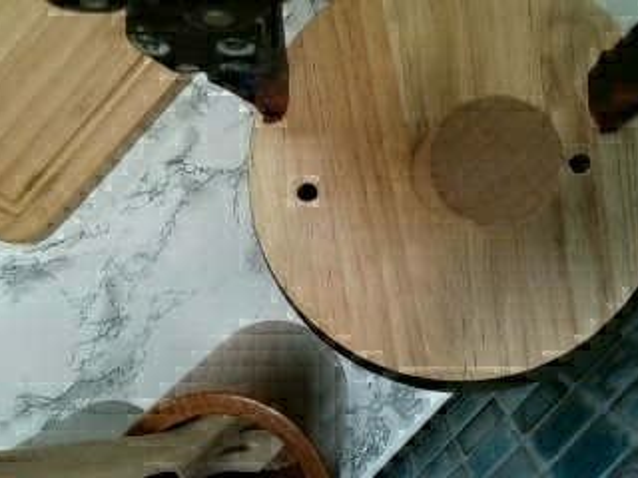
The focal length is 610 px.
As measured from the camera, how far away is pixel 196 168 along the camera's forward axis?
1.224 ft

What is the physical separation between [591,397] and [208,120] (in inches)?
9.99

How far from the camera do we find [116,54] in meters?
0.35

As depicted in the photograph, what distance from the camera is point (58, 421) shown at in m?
0.39

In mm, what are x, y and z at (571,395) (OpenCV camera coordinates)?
(115, 71, 283)

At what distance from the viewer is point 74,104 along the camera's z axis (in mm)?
357

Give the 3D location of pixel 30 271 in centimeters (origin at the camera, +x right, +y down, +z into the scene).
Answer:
(-17.9, 2.0, 38.4)

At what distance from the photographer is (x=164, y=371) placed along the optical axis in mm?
381

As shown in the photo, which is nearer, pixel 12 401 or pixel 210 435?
pixel 210 435

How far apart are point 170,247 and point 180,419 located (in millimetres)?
163

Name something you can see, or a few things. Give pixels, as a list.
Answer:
- wooden lid (467, 188)

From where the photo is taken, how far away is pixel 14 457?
16.9 centimetres

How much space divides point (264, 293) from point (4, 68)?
0.20 m

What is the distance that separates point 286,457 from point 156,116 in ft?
0.70

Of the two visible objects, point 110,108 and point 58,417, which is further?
point 58,417

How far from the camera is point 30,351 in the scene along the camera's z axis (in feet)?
1.27

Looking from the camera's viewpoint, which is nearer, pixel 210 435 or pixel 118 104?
pixel 210 435

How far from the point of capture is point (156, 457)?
22.1 centimetres
